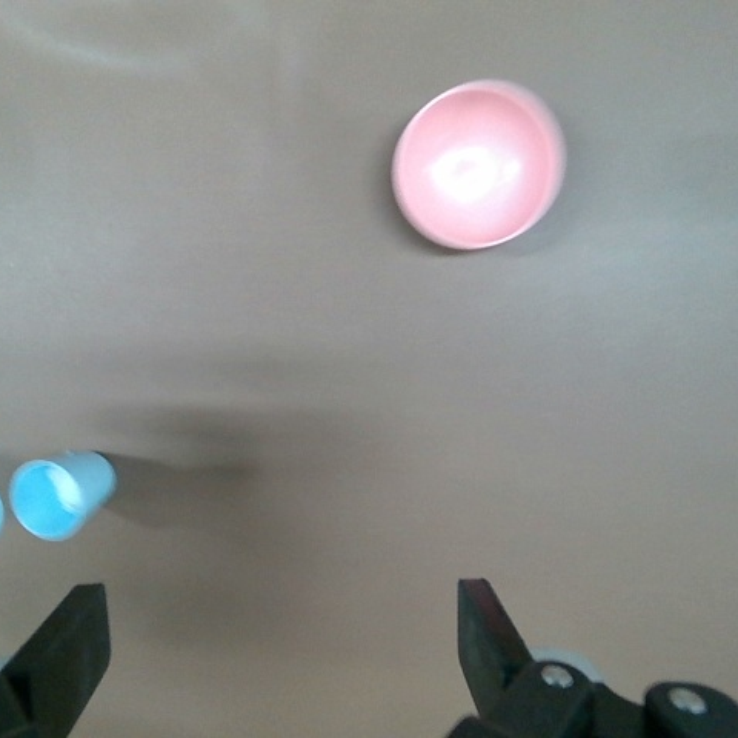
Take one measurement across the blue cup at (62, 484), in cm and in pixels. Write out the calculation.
True size: about 7.9 cm
Edge pixels: (56, 456), (73, 534)
Size in the image = sqrt((73 - 56)^2 + (534 - 456)^2) = 80 px
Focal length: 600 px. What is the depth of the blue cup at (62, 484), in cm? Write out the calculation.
Depth = focal length * true size / size in the image = 600 * 7.9 / 80 = 59.2 cm
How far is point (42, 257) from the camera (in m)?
0.633
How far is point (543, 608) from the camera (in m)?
0.591
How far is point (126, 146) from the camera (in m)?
0.601
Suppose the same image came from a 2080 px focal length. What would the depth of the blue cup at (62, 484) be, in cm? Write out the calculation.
Depth = focal length * true size / size in the image = 2080 * 7.9 / 80 = 205.4 cm
